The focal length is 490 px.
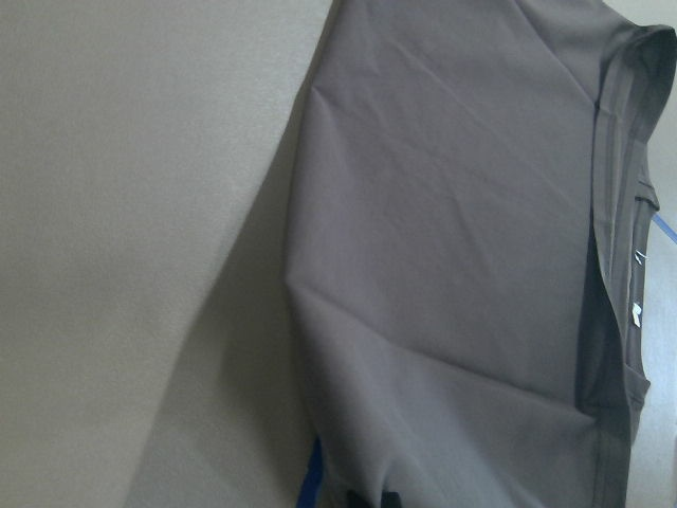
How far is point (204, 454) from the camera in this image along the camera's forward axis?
7.93 inches

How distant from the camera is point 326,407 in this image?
0.639 feet

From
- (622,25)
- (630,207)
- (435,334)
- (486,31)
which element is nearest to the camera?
(435,334)

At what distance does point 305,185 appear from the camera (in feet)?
0.80

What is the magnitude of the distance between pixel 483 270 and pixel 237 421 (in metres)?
0.18

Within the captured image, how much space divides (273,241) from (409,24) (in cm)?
17.1

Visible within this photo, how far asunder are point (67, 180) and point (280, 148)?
0.10 metres

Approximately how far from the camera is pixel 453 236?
30.5cm

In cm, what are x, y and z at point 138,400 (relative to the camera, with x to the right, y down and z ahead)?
(-7.7, 5.5, 18.9)

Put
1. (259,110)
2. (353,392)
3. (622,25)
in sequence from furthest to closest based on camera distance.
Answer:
(622,25) > (259,110) > (353,392)

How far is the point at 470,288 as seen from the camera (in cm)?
30.9

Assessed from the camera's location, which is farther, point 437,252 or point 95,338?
point 437,252

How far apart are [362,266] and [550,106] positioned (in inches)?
9.31

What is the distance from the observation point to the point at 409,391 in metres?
0.27

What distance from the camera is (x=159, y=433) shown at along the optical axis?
0.629 ft

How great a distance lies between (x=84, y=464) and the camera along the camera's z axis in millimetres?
176

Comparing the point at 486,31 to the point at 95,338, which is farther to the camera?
the point at 486,31

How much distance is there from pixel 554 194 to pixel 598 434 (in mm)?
186

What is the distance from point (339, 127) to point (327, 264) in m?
0.07

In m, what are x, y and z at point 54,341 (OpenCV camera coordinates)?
(-0.101, 0.030, 0.175)

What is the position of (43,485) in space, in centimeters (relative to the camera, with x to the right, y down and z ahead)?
(-10.1, 7.8, 16.8)

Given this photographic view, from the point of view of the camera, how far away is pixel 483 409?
304 mm
